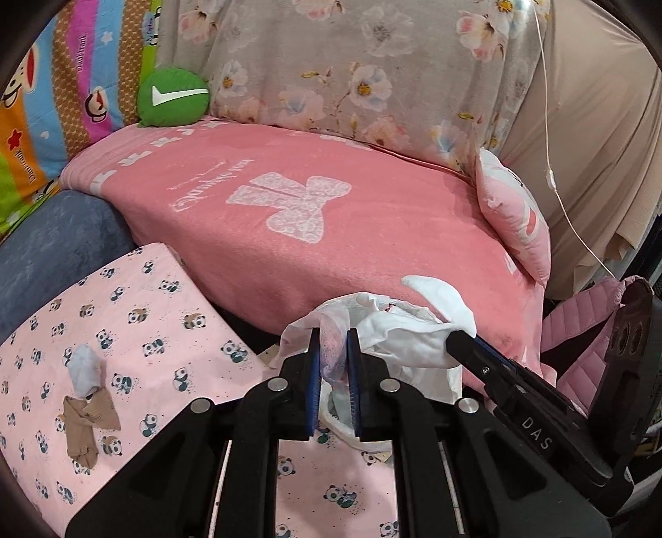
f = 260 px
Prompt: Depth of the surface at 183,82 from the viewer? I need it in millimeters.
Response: The surface at 183,82 appears at a camera distance of 725 millimeters.

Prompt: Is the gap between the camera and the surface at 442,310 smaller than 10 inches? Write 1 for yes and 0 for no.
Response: 1

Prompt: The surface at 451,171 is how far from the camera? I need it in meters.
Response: The surface at 451,171 lies at roughly 0.856 meters from the camera.

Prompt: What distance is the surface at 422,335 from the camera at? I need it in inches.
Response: In this image, the depth of the surface at 422,335 is roughly 6.2 inches.

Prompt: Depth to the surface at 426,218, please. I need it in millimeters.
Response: The range from the camera to the surface at 426,218 is 579 millimeters.

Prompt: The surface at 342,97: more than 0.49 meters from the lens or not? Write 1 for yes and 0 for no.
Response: 1

